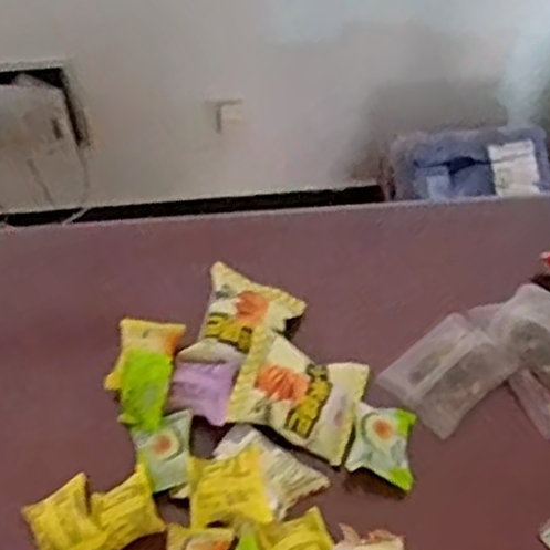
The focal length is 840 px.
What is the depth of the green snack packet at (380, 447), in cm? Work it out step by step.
Edges: (403, 409), (386, 482)
Real size ≈ 6.5 cm
Apparent size = sqrt((403 - 386)^2 + (482 - 409)^2) = 75 px
Depth = focal length * real size / apparent size = 840 * 6.5 / 75 = 72.8 cm
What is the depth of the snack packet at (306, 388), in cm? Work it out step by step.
Edges: (234, 382), (354, 426)
Real size ≈ 11.4 cm
Apparent size = sqrt((354 - 234)^2 + (426 - 382)^2) = 128 px
Depth = focal length * real size / apparent size = 840 * 11.4 / 128 = 74.8 cm
